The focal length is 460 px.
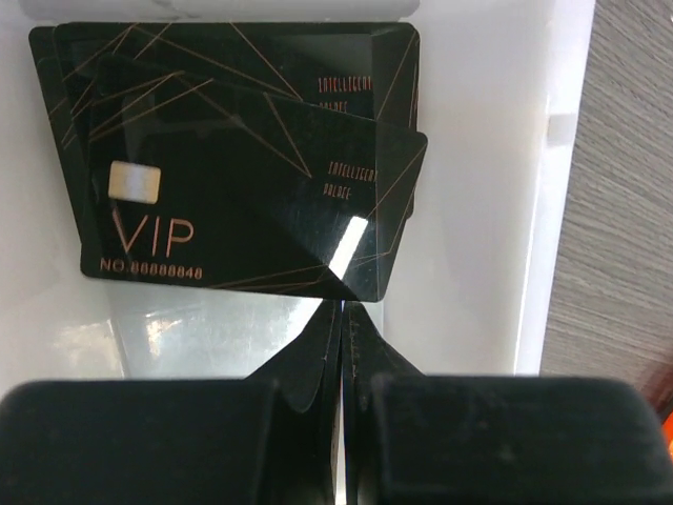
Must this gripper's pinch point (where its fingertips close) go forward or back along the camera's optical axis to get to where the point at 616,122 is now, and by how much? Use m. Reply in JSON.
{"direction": "forward", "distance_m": 0.044}

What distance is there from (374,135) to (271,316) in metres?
0.083

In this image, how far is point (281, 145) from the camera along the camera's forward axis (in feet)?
0.384

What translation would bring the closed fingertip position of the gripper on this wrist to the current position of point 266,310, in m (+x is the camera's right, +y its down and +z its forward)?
(-0.027, 0.003, 0.023)

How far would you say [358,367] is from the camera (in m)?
0.089

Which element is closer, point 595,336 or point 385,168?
point 385,168

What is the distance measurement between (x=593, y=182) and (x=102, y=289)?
203mm

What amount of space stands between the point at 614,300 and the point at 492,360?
6.04 inches

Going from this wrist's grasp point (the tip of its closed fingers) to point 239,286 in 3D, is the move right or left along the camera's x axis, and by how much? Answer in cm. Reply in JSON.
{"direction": "left", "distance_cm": 2.8}

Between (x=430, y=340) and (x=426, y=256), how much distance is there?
0.029m

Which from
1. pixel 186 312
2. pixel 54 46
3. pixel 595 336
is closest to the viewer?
pixel 54 46

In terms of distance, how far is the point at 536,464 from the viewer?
0.030 m

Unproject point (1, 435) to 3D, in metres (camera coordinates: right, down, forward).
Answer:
(-0.024, 0.013, 0.032)

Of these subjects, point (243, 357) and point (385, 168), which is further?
point (243, 357)

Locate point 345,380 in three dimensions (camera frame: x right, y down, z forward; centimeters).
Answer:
(0.2, 2.4, 8.4)

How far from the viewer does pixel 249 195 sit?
119 mm

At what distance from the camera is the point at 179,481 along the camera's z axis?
0.030 metres

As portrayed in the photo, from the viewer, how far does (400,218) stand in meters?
0.134

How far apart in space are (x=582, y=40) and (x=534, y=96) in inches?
0.51

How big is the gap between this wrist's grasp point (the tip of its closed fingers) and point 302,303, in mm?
30

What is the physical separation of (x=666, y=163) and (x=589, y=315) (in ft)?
0.268

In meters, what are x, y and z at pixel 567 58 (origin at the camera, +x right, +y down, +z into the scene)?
(0.045, -0.038, 0.087)

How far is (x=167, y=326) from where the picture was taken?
0.531ft

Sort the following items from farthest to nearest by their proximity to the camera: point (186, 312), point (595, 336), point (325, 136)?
point (595, 336) > point (186, 312) > point (325, 136)

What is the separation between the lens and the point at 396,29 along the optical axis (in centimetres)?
11.9

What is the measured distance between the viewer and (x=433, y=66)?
11.9cm
